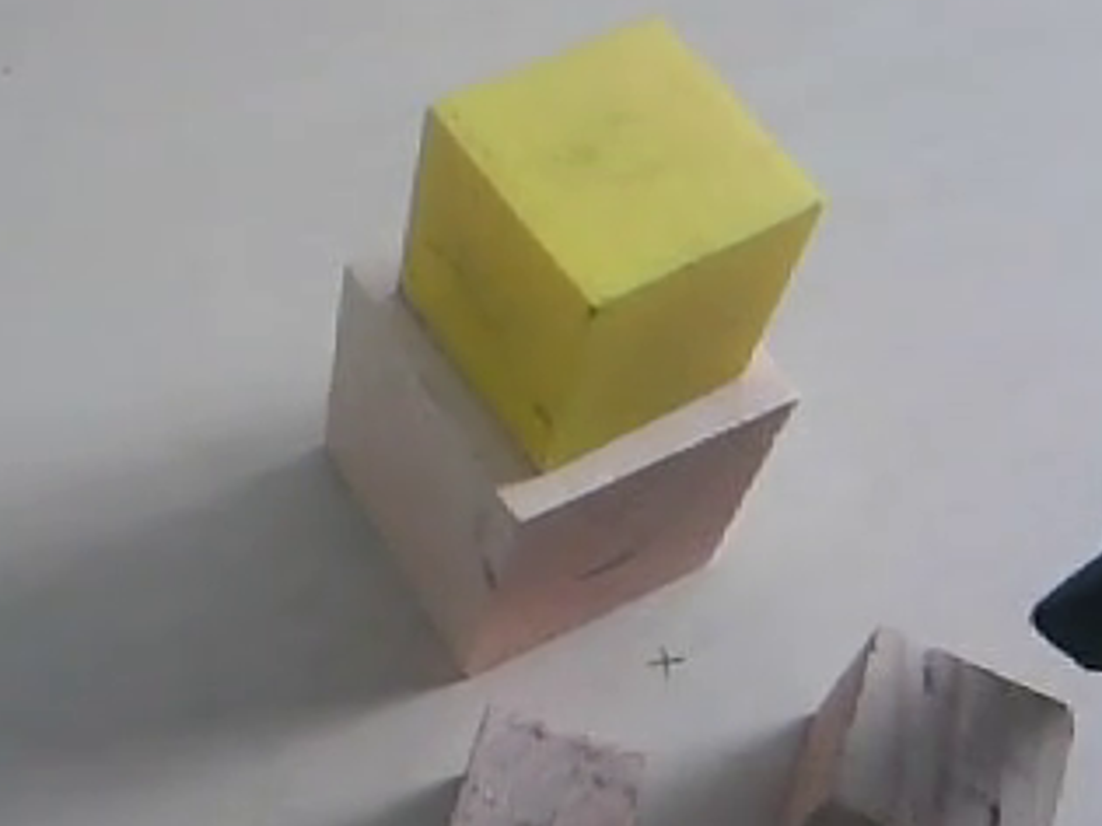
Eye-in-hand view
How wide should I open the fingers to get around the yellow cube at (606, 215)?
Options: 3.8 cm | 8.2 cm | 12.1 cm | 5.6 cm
8.2 cm
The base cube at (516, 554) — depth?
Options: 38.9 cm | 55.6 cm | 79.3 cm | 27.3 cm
38.9 cm
